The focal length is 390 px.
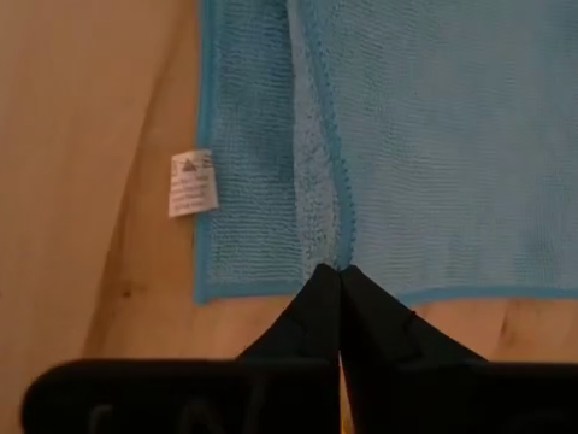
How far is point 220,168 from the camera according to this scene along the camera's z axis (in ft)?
0.476

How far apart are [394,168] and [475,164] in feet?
0.138

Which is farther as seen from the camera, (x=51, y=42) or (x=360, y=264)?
(x=360, y=264)

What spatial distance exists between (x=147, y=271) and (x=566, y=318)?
20.9 cm

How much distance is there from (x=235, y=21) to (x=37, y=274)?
0.111 metres

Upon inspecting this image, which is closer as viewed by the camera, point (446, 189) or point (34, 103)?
point (34, 103)

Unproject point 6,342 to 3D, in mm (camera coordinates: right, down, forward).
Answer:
(-94, 42, 133)

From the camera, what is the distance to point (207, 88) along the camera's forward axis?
14.0 cm

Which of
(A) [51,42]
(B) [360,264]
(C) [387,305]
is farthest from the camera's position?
(B) [360,264]

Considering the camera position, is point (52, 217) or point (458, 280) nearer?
point (52, 217)

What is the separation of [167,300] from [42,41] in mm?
94

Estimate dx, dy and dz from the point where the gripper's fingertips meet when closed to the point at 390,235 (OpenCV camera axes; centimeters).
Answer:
(2.9, -1.2, 5.8)

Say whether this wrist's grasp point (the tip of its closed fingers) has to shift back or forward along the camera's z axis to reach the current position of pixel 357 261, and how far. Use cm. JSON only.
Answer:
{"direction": "forward", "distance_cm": 5.5}

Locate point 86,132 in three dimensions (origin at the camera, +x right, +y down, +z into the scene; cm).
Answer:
(-6.7, -2.8, 13.2)

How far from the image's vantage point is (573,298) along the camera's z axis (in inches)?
7.81

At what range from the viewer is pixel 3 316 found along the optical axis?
132 millimetres

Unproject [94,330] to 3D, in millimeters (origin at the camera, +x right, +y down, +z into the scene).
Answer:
(-68, 40, 139)

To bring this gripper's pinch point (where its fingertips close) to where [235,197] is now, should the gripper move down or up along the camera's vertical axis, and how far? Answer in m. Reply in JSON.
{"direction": "up", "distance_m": 0.028}

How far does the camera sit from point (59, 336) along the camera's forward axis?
136mm

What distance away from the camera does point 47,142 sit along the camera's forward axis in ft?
0.427

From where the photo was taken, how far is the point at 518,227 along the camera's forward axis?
0.607ft

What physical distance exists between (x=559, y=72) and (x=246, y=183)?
162 mm

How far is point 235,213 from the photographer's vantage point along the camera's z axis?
5.83 inches

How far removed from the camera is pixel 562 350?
7.86 inches

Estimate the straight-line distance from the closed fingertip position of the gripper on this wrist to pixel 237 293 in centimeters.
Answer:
5.5

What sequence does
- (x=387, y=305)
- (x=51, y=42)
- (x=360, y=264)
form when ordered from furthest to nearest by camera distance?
1. (x=360, y=264)
2. (x=51, y=42)
3. (x=387, y=305)
